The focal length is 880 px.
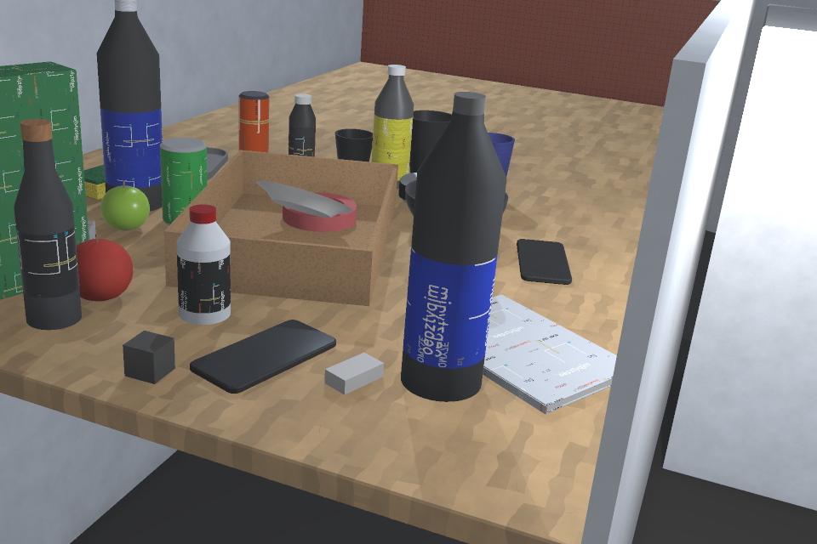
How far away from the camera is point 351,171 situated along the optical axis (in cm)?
143.7

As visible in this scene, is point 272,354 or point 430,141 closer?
point 272,354

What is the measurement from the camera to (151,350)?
0.90 metres

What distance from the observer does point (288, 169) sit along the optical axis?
1.44 meters

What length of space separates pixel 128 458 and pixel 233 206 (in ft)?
2.71

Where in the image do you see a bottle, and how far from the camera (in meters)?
(46,235), 0.953 meters

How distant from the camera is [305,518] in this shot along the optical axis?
6.375 ft

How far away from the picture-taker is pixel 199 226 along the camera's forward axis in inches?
39.51

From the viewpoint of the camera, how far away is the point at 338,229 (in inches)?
52.73

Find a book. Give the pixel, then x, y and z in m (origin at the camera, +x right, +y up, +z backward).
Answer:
[542,358], at (0.152, -0.098, -1.000)

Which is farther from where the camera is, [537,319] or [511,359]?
[537,319]

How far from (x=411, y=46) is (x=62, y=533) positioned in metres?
1.59

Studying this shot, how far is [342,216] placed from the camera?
1336 millimetres

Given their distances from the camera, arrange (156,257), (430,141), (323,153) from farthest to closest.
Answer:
(323,153) > (430,141) > (156,257)

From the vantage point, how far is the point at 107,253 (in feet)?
3.42

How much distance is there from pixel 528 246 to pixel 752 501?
1.18m

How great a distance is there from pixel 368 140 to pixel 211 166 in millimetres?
286

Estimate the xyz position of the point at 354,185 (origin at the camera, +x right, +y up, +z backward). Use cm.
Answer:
(-8.8, 14.1, -144.6)

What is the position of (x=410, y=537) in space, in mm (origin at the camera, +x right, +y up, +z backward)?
(5, -575, -1912)
